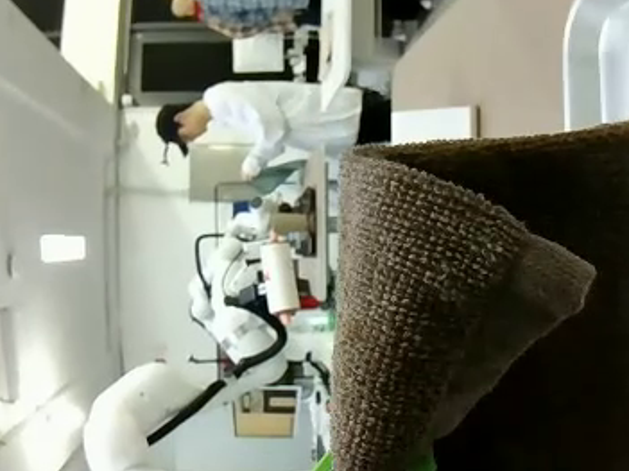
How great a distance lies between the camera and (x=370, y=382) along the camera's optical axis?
11.4 centimetres

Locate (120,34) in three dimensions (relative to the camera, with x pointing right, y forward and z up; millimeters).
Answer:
(-1865, 5896, 1929)

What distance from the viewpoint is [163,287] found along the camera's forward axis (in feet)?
19.573

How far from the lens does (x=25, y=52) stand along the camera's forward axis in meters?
3.800

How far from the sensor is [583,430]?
0.132 m

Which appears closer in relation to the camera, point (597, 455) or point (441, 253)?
point (441, 253)

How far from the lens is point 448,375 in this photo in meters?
0.112

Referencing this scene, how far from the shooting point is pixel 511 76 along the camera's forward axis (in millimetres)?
661

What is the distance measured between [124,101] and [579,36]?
5.952 m

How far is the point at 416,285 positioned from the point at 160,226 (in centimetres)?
604.7

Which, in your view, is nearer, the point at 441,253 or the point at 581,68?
the point at 441,253

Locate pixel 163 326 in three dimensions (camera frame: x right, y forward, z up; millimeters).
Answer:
(-1411, 5954, -842)

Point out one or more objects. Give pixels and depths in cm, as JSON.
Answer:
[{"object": "brown cloth", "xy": [495, 342], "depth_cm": 11.5}]

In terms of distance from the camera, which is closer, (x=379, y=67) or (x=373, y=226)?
(x=373, y=226)

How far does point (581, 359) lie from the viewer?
131mm

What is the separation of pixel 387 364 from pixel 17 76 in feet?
13.602

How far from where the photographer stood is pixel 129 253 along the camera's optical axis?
594.6cm

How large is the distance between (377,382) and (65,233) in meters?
4.845
